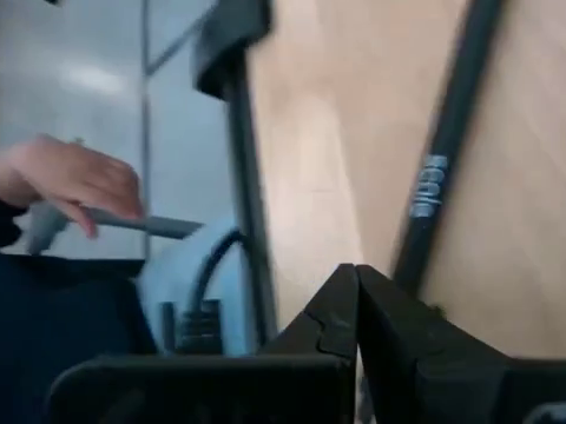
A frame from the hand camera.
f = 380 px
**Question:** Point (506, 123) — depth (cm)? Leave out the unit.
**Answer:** 9.9

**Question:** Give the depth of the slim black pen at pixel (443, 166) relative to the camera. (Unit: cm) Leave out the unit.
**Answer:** 10.9

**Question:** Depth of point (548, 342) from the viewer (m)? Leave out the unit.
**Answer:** 0.086

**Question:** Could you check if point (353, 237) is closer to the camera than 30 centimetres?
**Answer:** Yes

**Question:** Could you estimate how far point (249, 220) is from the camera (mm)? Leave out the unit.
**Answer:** 171

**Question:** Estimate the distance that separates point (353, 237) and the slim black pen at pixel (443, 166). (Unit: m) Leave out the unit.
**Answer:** 0.039

